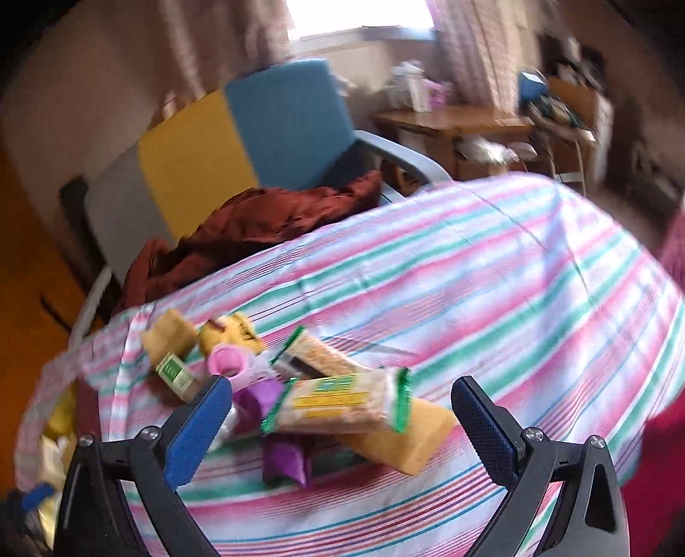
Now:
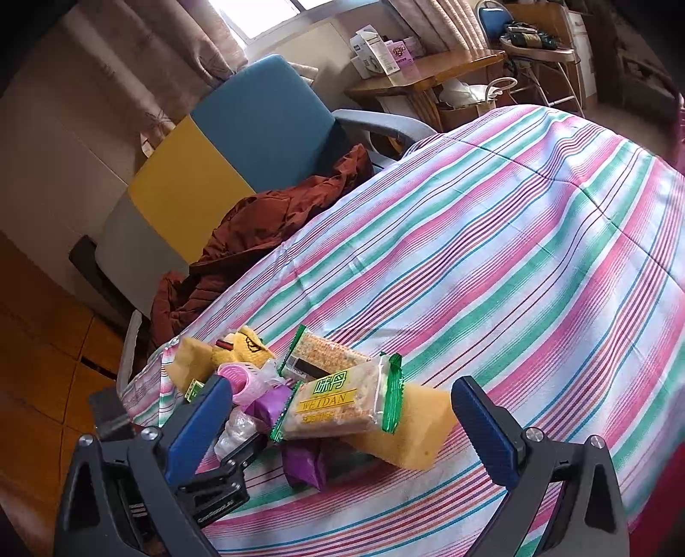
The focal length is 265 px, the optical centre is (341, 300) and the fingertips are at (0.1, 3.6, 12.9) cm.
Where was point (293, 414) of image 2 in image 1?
[290, 407]
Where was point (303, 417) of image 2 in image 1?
[304, 411]
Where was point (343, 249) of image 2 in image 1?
[350, 264]
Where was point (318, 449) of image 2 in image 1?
[311, 445]
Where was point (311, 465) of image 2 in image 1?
[300, 461]
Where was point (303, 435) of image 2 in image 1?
[299, 430]
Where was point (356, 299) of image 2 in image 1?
[357, 313]
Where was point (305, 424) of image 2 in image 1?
[305, 419]
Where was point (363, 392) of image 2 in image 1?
[375, 395]
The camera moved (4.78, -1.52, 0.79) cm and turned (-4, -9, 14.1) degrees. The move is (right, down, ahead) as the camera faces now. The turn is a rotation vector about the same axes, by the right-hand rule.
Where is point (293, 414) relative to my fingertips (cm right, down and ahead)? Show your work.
Match in image 1: (290, 407)
Lens distortion: small
With the camera's turn undone = (290, 407) rotated by (4, 9, -14.1) degrees = (357, 389)
Disparity in x = 357 - 293 = 64 px
Pixels from centre = 357 - 341 = 16 px
Depth = (focal length * move right - pixels from centre * move ahead) / disparity = (265 * 4.78 - 16 * 0.79) / 64 = (1266.7 - 12.64) / 64 = 1254.06 / 64 = 19.6 cm
Right of the camera: about -3.9 cm
Down from the camera: about 9.2 cm
From the fingertips = (right, down, depth) - fingertips = (-3.9, 9.2, 19.6) - (0.1, 3.6, 12.9) = (-4.0, 5.6, 6.7) cm
Is that point where the fingertips would close? no
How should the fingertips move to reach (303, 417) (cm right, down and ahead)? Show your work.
Match in image 1: (304, 411)
Lens distortion: small
With the camera's turn undone = (304, 411) rotated by (4, 9, -14.1) degrees = (371, 390)
Disparity in x = 371 - 303 = 68 px
Pixels from centre = 371 - 341 = 30 px
Depth = (focal length * move right - pixels from centre * move ahead) / disparity = (265 * 4.78 - 30 * 0.79) / 68 = (1266.7 - 23.7) / 68 = 1243 / 68 = 18.3 cm
Right of the camera: about -2.9 cm
Down from the camera: about 8.8 cm
From the fingertips = (right, down, depth) - fingertips = (-2.9, 8.8, 18.3) - (0.1, 3.6, 12.9) = (-3.0, 5.2, 5.4) cm
Is that point where the fingertips would close? no
